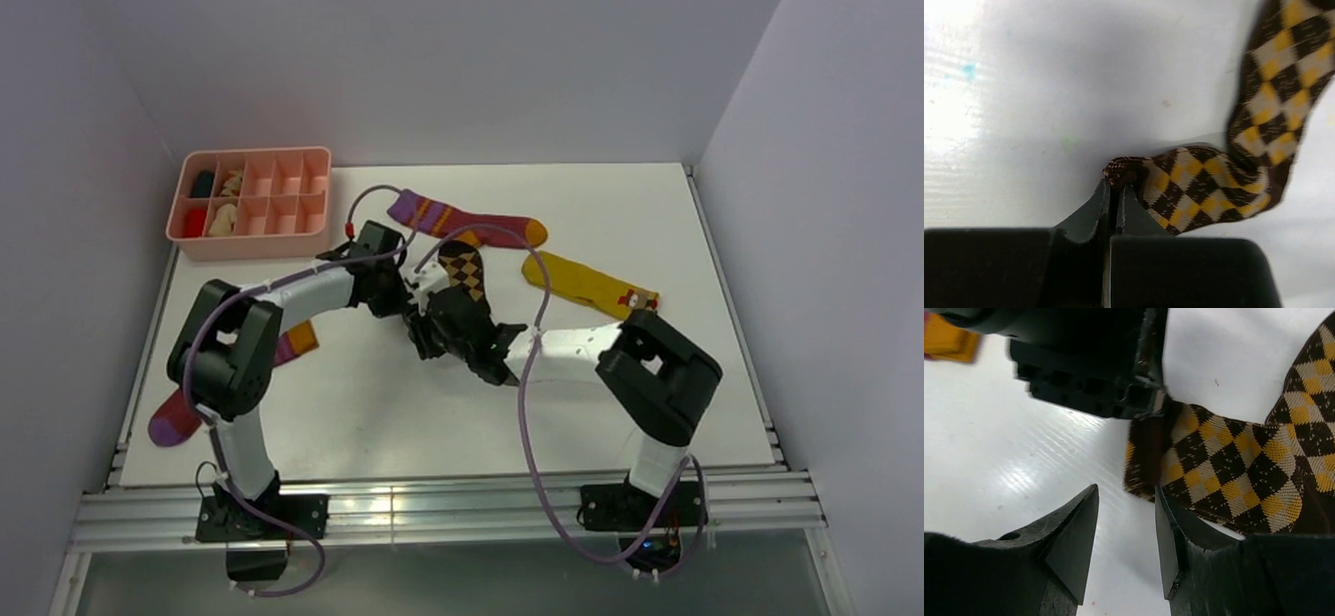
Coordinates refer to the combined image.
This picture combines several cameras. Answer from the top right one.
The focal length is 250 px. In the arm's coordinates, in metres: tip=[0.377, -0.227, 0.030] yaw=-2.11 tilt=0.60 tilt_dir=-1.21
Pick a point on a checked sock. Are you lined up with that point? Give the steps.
Checked sock: pixel (1206, 186)
Going straight down, the gripper lands at: (1109, 172)
Error right in the image ≈ 0.068 m
Error up in the image ≈ -0.016 m
Image right, in the arm's axes = (cos(yaw), sin(yaw)) = (cos(-2.11), sin(-2.11)) = (-0.513, -0.858)
Image up, in the arm's axes = (-sin(yaw), cos(yaw)) = (0.858, -0.513)
Move = error right * image right + error up * image up = 0.068 * (-0.513, -0.858) + (-0.016) * (0.858, -0.513) = (-0.049, -0.050) m
Goal = tip + move = (0.377, -0.227) + (-0.049, -0.050) = (0.328, -0.277) m
Length of the move = sqrt((-0.049)^2 + (-0.050)^2) = 0.070 m
Lined up (within 0.02 m)? 0.070 >= 0.02, so no
